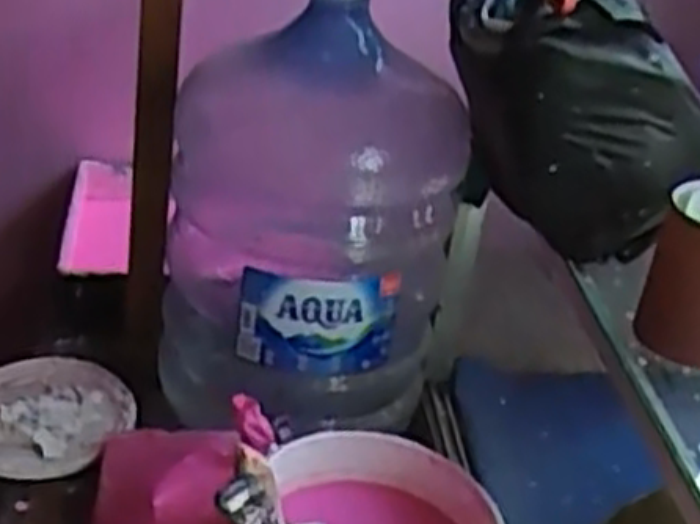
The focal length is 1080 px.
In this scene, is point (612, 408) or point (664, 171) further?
point (612, 408)

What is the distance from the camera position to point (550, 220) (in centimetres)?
79.7

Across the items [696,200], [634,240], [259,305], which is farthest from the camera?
[259,305]

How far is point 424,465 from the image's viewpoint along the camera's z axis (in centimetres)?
79.6

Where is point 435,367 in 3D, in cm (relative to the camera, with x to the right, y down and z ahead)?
(8.6, 10.8, 111.2)

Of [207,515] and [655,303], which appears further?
[207,515]

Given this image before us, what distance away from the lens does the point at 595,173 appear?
764 mm

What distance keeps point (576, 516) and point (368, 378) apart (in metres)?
0.226

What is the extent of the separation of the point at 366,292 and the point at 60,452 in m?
0.344

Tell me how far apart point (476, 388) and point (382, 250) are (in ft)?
0.884

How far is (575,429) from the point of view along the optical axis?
3.575 feet

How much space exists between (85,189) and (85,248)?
0.297ft

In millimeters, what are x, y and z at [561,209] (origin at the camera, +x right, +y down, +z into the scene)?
(150, -38, 785)

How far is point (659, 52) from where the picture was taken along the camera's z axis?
0.751m

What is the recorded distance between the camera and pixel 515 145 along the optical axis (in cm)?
79.4

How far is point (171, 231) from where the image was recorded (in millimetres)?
1009

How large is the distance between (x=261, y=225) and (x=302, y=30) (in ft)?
0.760

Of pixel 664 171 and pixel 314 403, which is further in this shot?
pixel 314 403

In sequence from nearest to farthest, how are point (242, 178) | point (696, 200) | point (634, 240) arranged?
point (696, 200) < point (634, 240) < point (242, 178)

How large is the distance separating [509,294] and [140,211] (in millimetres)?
452

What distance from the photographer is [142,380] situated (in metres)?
1.215

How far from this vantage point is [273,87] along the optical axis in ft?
3.077

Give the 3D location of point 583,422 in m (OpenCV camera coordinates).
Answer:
(0.230, 0.159, 1.098)
